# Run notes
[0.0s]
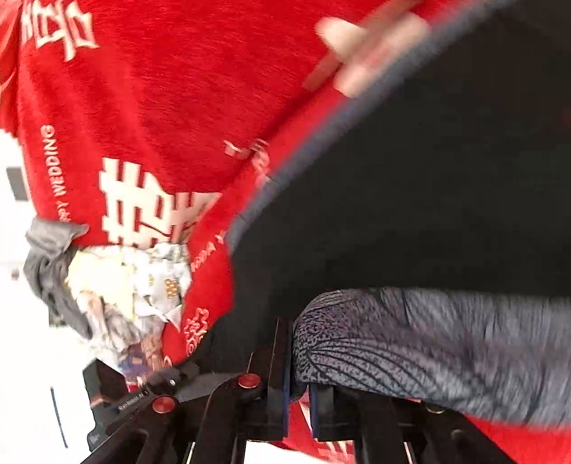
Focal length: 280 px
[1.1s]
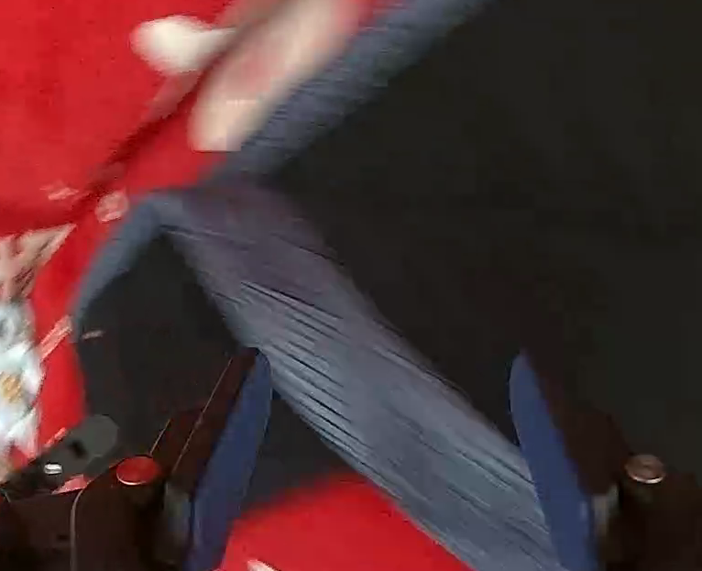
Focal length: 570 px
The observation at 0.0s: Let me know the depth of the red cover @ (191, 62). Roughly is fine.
297 mm.
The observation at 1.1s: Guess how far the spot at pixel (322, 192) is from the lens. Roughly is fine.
251 mm.
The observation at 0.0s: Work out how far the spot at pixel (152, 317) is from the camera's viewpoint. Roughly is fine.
768 mm.
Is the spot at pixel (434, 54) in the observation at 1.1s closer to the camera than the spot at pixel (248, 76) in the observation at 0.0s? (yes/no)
Yes.
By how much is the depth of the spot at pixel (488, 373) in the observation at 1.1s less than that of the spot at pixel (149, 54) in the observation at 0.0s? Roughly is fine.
86 mm.
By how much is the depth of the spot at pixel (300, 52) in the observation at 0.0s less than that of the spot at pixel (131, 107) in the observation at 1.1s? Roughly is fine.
48 mm.
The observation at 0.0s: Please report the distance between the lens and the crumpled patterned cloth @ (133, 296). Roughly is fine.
693 mm.
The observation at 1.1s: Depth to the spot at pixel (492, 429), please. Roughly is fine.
194 mm.
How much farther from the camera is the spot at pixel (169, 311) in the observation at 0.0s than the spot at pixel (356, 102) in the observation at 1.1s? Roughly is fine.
438 mm.
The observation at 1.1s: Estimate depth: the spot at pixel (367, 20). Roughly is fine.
229 mm.
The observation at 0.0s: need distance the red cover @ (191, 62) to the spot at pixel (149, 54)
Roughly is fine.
64 mm.
